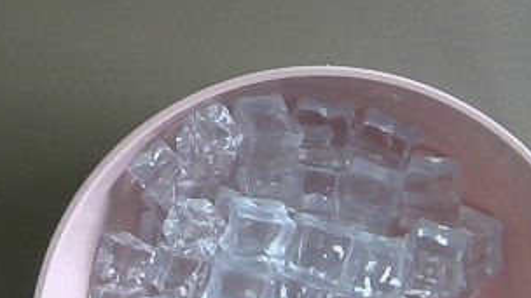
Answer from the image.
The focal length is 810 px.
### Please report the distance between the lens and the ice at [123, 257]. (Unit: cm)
Around 33.5 cm.

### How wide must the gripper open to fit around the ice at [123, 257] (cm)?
Probably around 2.4 cm.

